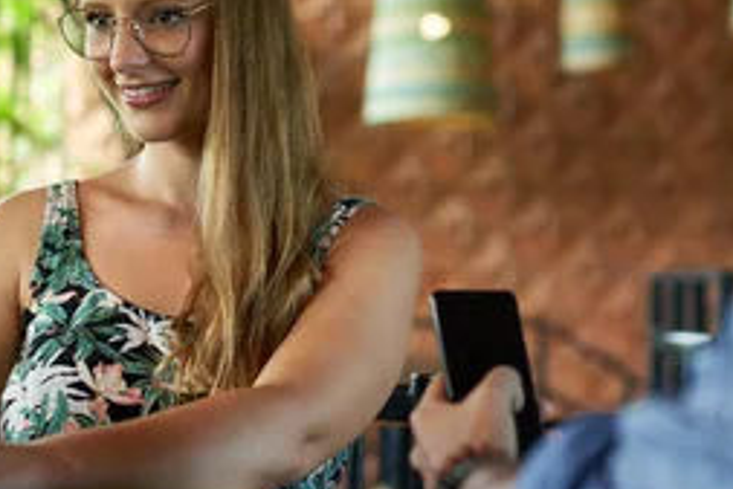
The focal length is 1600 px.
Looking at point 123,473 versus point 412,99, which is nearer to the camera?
point 123,473

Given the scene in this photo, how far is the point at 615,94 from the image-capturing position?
26.0ft

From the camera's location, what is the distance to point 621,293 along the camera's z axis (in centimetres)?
793

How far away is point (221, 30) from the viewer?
188cm

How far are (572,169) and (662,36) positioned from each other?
2.65ft

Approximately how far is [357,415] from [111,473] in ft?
1.23

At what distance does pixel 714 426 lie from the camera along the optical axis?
76 centimetres

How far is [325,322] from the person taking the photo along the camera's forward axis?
1.72 metres

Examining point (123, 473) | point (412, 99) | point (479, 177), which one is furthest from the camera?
point (479, 177)

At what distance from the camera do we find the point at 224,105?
1.88 m

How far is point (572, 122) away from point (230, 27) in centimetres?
616

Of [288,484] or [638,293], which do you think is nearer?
[288,484]

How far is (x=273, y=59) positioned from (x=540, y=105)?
608cm

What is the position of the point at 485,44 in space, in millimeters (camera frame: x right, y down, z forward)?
(395, -665, 5298)

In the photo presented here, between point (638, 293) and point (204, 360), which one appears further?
point (638, 293)

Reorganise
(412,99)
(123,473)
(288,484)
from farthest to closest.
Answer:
1. (412,99)
2. (288,484)
3. (123,473)

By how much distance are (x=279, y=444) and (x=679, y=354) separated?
3.54m

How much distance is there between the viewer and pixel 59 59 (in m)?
7.67

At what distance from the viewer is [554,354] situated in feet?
25.9

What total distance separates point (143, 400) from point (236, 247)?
20cm

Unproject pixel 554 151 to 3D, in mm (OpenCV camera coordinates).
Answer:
(935, -461, 7928)

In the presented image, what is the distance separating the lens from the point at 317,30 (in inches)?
306

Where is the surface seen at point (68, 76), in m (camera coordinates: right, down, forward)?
(-1.44, -0.81, 7.70)
